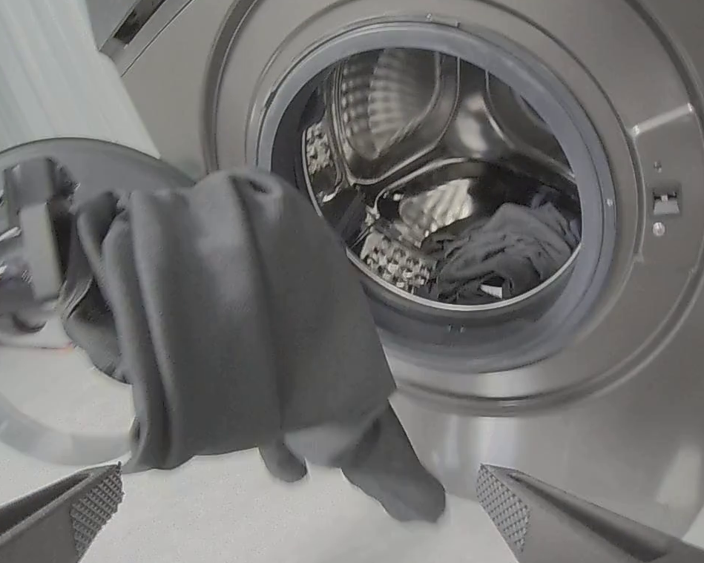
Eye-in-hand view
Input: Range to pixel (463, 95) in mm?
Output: 491 millimeters
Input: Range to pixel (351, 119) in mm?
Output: 612 millimeters
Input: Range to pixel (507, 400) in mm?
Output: 378 millimeters
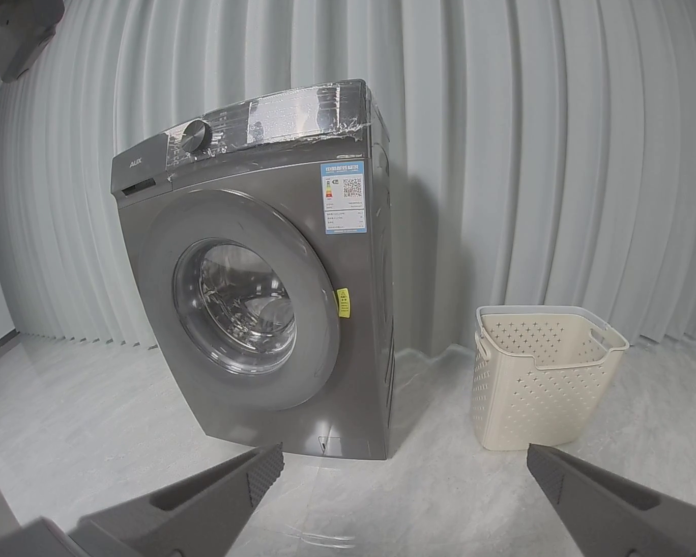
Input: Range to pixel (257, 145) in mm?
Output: 403 millimeters
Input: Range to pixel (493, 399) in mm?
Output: 520 millimeters
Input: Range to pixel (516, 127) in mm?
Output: 736 millimeters
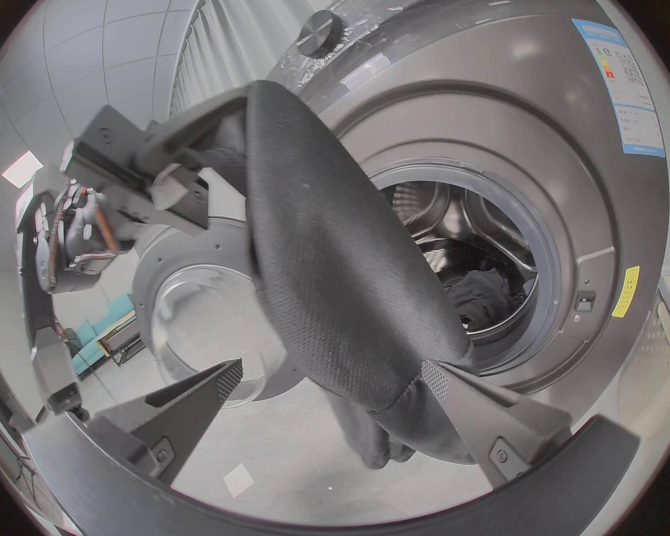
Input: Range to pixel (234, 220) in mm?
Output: 312 millimeters
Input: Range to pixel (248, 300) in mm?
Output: 333 millimeters
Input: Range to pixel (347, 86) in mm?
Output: 152 millimeters
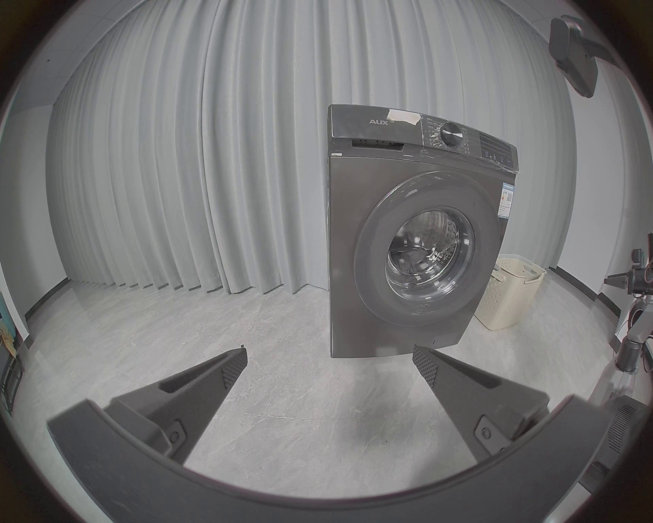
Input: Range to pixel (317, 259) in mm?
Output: 1030 millimeters
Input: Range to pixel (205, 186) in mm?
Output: 781 millimeters
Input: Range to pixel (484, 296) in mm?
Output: 741 millimeters
